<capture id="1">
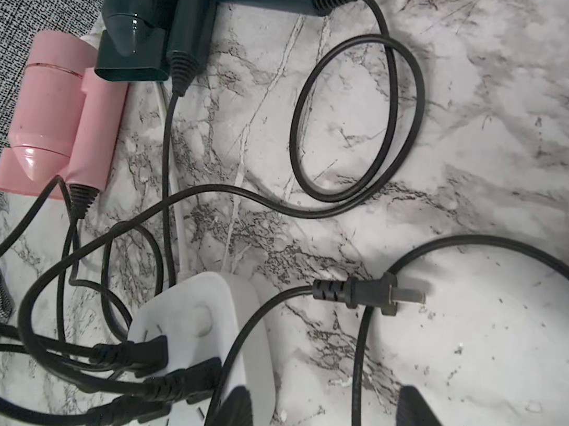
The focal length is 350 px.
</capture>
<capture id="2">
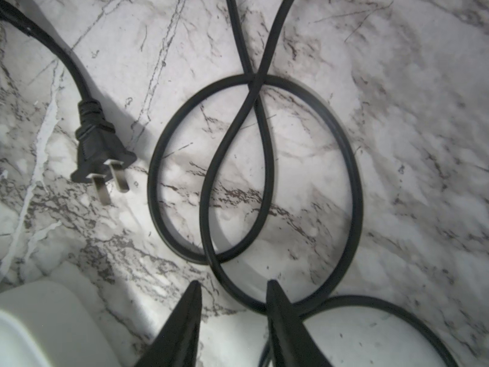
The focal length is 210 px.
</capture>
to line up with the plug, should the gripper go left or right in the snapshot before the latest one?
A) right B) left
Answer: A) right
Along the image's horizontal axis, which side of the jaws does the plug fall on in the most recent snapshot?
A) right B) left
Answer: B) left
